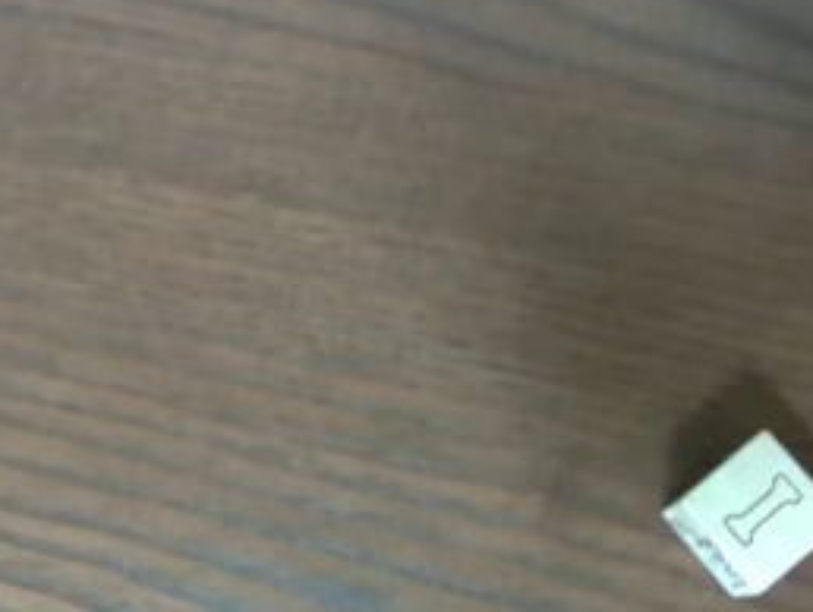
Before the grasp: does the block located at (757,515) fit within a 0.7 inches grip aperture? no
